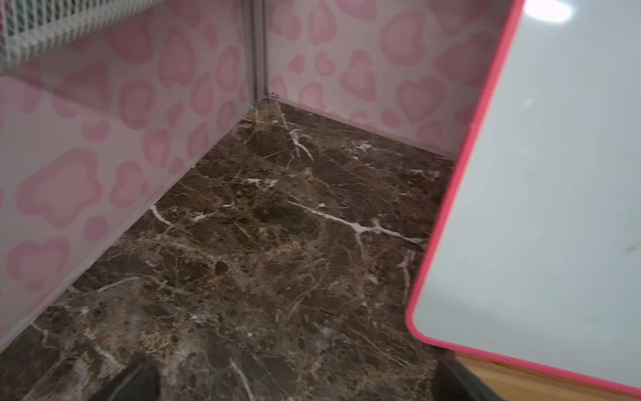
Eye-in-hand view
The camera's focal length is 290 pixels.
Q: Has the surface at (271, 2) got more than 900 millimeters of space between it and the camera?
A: No.
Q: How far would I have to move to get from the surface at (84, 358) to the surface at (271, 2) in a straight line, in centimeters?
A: approx 51.7 centimeters
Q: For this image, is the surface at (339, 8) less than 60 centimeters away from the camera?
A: Yes.
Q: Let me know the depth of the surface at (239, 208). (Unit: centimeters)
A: The depth is 38.0 centimeters.
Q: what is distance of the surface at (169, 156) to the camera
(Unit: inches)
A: About 17.1 inches from the camera.
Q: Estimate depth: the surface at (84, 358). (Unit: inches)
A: About 9.7 inches.
